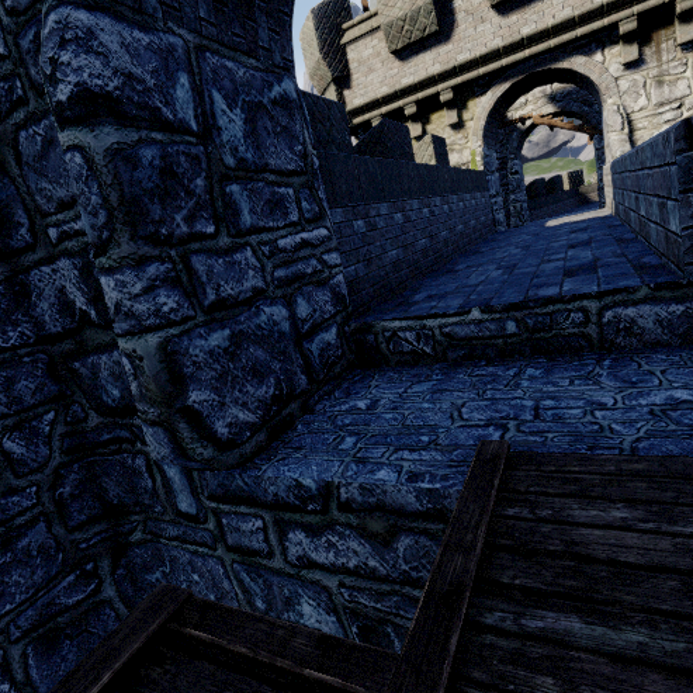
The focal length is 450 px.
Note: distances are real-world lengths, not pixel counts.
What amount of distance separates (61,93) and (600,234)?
717cm

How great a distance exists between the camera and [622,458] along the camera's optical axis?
7.18 feet

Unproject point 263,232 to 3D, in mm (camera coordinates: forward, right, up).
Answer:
(3358, -638, 865)

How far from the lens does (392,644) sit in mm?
2779

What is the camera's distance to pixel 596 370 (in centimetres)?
325

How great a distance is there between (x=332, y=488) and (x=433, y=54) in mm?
12725

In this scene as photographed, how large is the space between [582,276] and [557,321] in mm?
868

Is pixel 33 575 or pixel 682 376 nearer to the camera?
pixel 682 376

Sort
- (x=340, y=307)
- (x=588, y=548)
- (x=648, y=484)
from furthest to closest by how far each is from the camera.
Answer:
1. (x=340, y=307)
2. (x=648, y=484)
3. (x=588, y=548)

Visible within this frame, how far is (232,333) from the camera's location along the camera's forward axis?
9.69 ft

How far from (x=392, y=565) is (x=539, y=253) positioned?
5.04m

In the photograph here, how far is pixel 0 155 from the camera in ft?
9.62

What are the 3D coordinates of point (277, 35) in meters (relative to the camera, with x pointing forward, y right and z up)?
(3.73, -0.59, 2.62)

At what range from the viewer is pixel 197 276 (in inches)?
107

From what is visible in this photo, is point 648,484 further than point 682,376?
No

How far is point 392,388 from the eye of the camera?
12.4ft

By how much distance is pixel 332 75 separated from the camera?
1265 centimetres

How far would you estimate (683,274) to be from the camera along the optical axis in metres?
3.25

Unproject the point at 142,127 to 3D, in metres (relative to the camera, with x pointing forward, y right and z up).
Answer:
(2.45, -1.16, 1.24)

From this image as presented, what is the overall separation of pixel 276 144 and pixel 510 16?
10.6m

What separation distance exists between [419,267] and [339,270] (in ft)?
8.56

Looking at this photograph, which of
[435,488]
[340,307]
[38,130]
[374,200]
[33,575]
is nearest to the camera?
[435,488]

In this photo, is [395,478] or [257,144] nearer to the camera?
[395,478]
